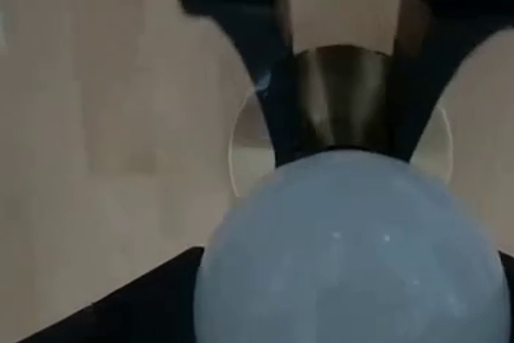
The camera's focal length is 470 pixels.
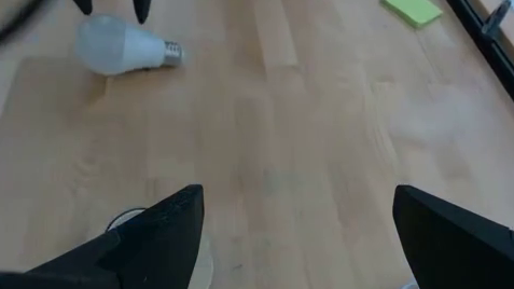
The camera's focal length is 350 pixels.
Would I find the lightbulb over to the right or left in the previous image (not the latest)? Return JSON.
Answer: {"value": "right"}
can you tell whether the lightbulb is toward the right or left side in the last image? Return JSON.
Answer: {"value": "left"}
